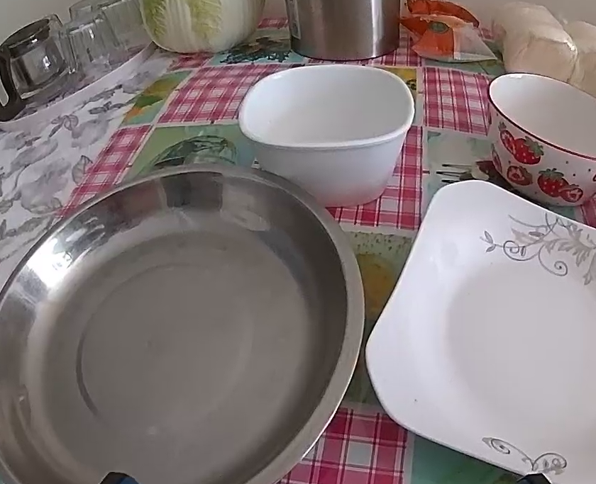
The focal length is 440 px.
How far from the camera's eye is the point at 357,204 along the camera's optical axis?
0.295 m

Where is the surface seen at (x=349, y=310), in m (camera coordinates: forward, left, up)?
(0.204, -0.024, -0.032)

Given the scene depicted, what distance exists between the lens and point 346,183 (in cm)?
27.2

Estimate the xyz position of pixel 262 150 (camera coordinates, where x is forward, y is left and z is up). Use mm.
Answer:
(260, 21, 56)

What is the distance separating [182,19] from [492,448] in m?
0.504

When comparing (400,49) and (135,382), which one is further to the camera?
(400,49)

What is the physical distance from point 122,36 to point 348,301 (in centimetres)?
51.7

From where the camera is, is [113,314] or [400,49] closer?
[113,314]

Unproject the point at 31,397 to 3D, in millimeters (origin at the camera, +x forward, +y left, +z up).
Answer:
(221, 167, -85)

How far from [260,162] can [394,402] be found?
0.172 m

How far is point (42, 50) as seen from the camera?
1.604ft

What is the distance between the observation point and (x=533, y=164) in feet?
0.849

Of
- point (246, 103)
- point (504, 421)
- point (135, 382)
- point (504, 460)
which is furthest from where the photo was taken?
point (246, 103)

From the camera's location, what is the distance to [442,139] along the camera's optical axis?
34.3cm

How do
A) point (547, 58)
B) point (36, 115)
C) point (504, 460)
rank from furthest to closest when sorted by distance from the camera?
point (36, 115), point (547, 58), point (504, 460)

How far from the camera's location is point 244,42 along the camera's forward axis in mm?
530

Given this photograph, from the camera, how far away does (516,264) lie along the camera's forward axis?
24.5 cm

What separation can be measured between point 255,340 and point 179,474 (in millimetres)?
84

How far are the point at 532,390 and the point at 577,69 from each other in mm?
366

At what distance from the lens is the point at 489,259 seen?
0.248 m

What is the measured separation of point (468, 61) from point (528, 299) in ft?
1.064

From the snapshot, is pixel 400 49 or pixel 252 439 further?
pixel 400 49

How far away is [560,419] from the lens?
179 mm
